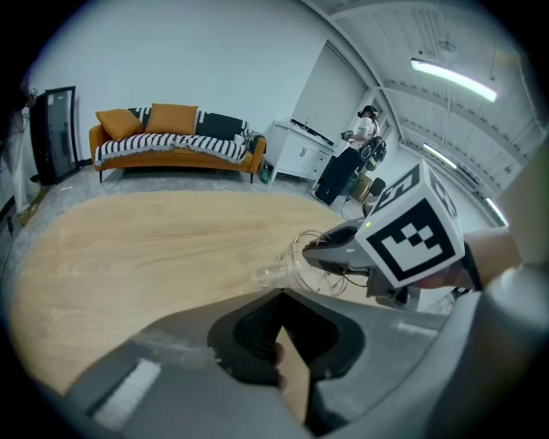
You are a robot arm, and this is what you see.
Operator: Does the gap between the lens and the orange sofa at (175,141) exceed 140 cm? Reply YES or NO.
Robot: NO
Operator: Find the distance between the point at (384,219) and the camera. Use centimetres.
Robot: 7.0 cm
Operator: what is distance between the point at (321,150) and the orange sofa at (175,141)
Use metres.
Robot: 1.834 m
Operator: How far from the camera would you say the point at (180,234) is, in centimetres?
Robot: 20.8 cm
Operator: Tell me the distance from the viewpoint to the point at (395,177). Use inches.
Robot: 141.8 in
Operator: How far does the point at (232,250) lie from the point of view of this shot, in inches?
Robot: 9.0 in
